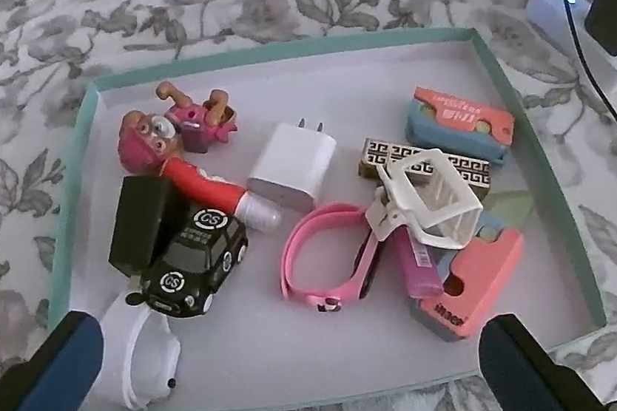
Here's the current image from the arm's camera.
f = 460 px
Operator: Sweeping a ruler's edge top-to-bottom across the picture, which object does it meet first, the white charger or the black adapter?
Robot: the white charger
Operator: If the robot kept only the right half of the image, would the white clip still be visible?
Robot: yes
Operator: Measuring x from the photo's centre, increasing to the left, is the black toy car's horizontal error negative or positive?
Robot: positive
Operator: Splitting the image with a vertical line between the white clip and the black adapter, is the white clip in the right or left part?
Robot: right
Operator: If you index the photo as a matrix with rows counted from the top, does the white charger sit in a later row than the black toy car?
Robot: no
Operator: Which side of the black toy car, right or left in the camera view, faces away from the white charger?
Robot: left
